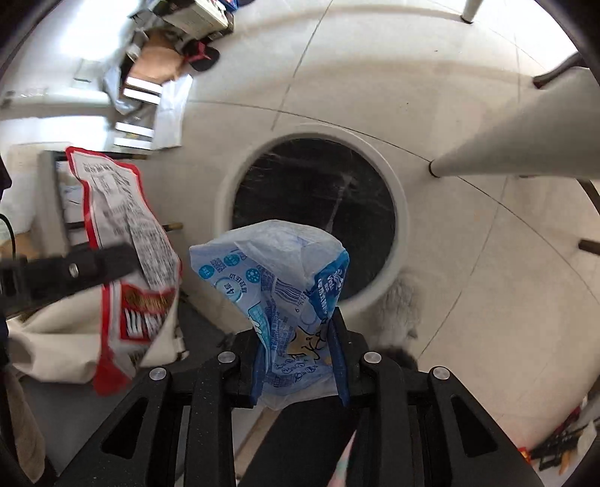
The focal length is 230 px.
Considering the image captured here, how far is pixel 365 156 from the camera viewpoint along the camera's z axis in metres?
0.25

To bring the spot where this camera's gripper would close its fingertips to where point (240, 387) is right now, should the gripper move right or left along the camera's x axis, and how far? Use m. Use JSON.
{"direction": "left", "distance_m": 0.021}

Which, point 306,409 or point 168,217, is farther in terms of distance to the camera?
point 168,217

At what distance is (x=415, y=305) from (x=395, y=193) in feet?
1.23

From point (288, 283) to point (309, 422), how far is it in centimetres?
42.3

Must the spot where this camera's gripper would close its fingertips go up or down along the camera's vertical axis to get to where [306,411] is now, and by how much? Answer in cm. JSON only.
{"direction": "down", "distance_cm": 28.4}

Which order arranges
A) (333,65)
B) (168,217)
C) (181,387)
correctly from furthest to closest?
(168,217) > (333,65) > (181,387)

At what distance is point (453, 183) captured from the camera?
43.6 centimetres

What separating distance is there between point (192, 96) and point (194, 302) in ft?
2.44

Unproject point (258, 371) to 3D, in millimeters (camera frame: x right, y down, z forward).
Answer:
(-15, 45, 79)

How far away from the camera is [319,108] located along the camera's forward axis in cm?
50.0

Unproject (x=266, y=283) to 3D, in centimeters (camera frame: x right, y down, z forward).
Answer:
(-1.4, 1.2, 9.2)

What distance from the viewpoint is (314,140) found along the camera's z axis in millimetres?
286

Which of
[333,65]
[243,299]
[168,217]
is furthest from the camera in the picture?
[168,217]

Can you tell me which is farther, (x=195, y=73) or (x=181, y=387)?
(x=195, y=73)

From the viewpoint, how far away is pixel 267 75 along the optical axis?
516 mm

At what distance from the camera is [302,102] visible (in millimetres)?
509

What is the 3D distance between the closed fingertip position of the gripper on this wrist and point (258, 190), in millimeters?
276

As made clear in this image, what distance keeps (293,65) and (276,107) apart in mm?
146

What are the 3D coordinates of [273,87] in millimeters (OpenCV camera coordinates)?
(-72, -465, 520)

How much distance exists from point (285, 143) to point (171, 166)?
59.7 cm

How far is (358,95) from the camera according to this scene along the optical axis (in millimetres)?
460

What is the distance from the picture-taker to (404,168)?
1.543 feet

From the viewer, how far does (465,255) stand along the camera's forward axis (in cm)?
45.9

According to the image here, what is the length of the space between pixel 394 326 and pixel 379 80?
0.60 metres

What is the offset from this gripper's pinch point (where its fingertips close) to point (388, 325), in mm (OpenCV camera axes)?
(201, 128, 354)

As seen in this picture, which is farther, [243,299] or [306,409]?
[306,409]
